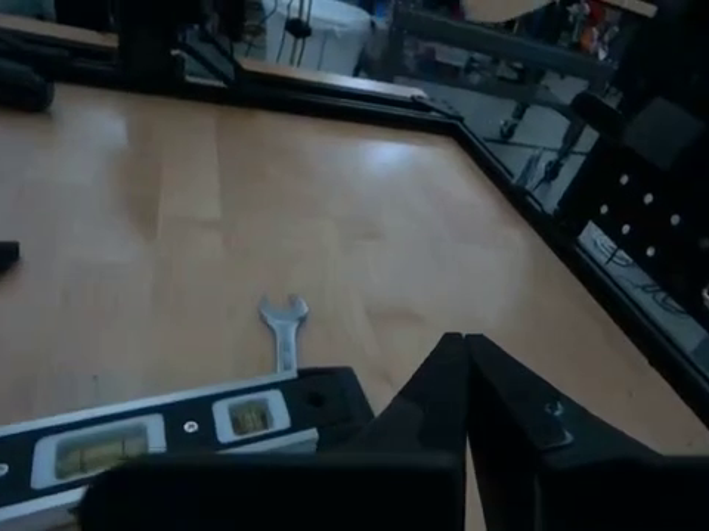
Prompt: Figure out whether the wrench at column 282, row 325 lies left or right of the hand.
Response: left

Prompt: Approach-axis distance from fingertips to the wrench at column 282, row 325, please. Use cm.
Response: 16.5

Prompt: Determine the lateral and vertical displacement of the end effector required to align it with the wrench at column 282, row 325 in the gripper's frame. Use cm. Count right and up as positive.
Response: -9.2, -8.0

